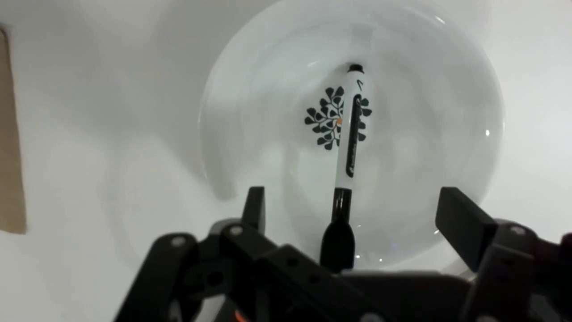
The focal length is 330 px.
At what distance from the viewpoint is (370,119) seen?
21.5 centimetres

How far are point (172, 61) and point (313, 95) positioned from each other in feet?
0.307

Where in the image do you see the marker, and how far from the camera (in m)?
(348,138), 0.196 m

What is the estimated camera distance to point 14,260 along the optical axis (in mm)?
277

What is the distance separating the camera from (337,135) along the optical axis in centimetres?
21.8

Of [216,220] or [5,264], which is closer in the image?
[216,220]

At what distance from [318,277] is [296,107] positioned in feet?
0.474

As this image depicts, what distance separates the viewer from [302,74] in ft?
0.680

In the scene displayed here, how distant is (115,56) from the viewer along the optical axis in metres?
0.214

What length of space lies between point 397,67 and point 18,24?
0.241 meters

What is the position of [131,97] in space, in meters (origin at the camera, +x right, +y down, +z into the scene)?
(-0.107, -0.044, 0.223)

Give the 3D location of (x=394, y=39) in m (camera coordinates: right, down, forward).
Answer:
(0.061, -0.071, 0.191)

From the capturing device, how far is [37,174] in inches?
9.71

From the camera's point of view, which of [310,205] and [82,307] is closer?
[310,205]

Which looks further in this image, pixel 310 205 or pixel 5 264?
pixel 5 264

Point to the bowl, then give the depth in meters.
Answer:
[442, 112], 0.207 meters

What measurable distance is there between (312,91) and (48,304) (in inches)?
11.73

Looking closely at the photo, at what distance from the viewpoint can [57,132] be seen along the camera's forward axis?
0.234m

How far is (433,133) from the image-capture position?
21.4cm
